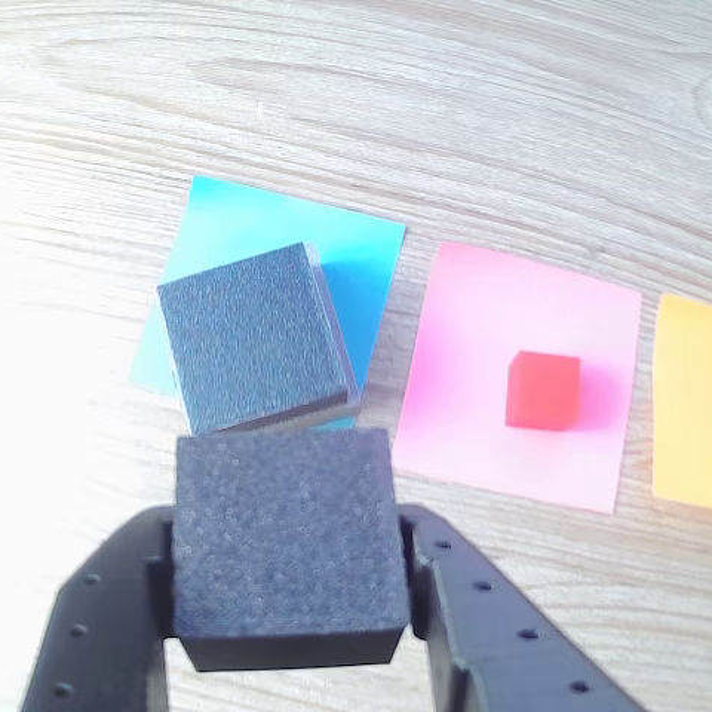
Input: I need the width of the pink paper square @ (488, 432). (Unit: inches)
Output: Maybe 5.1 in.
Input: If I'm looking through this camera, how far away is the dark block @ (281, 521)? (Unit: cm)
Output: Estimated at 11.0 cm.
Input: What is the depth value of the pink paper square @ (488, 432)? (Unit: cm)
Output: Estimated at 30.1 cm.
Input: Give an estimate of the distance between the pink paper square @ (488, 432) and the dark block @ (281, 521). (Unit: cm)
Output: About 21.9 cm.
